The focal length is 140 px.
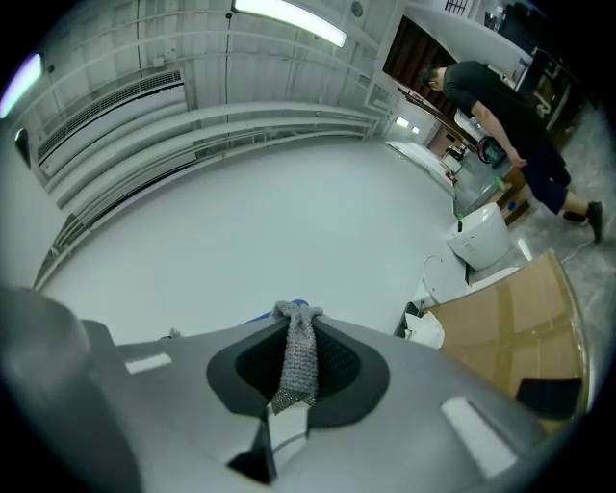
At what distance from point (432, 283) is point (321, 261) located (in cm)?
63.3

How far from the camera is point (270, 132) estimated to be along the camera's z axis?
129.6cm

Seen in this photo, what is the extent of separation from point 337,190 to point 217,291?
3.858 feet

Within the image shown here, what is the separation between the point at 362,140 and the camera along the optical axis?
2.265 metres

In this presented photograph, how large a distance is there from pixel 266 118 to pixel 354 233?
1.284 metres

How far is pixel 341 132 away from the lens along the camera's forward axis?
1.809 metres

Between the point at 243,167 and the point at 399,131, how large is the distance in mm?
4262

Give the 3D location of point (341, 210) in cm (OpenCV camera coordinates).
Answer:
(27.0, -25.3, 110.3)

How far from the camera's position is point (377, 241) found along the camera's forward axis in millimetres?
1003

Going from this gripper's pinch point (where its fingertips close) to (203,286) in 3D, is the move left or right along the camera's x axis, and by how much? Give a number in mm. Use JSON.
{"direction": "left", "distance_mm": 521}

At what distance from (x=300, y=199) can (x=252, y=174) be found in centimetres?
50.4

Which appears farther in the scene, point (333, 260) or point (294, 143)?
point (294, 143)

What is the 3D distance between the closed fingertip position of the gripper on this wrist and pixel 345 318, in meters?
0.679

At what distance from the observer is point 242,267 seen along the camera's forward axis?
736 millimetres

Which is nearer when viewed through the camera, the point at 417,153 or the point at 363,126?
the point at 363,126

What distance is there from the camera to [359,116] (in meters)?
1.729

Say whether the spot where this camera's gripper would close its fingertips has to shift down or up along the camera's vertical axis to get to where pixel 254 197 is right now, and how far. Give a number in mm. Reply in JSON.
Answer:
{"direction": "up", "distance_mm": 383}

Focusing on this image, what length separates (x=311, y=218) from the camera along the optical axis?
100.3cm

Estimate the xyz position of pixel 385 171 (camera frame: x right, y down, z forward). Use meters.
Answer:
(1.063, -0.955, 1.709)

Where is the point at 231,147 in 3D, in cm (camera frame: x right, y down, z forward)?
(-75.2, -95.3, 121.4)

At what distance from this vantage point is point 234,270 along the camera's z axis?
0.720 meters

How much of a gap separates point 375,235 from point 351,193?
0.473 m

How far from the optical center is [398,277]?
33.12 inches

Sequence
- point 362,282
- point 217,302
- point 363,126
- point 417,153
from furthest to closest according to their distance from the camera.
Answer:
1. point 417,153
2. point 363,126
3. point 362,282
4. point 217,302

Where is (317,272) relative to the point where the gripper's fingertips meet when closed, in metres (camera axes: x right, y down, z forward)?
(0.066, 0.109, 0.687)

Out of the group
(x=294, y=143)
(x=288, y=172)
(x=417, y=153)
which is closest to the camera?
(x=288, y=172)

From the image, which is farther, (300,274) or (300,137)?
(300,137)
